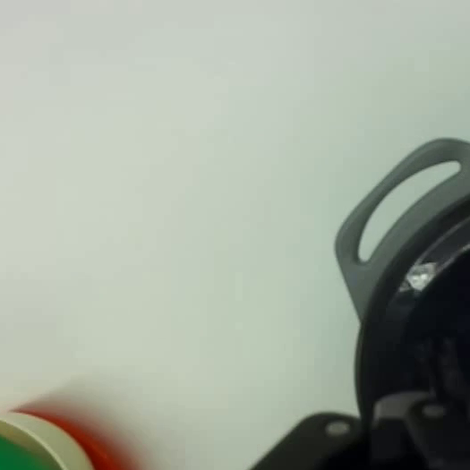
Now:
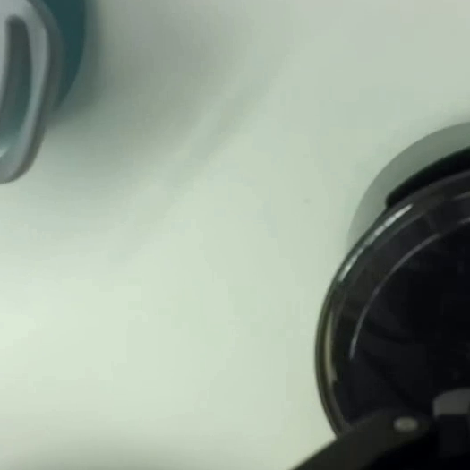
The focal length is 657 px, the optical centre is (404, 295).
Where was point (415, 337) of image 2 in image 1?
moved
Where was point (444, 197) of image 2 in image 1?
moved
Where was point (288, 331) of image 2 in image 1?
out of view
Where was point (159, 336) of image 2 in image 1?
out of view
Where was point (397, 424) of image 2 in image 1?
on the gripper
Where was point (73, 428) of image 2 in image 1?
out of view
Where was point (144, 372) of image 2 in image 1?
out of view
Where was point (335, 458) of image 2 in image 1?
on the gripper
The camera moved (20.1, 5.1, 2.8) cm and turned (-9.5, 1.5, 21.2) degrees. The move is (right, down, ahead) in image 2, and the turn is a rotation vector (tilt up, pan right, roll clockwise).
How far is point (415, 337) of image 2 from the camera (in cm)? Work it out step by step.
Match in image 1: it moved, so can't triangulate
Estimated depth ≈ 18.3 cm
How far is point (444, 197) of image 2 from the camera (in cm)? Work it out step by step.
Match in image 1: it moved, so can't triangulate
Estimated depth ≈ 16.9 cm
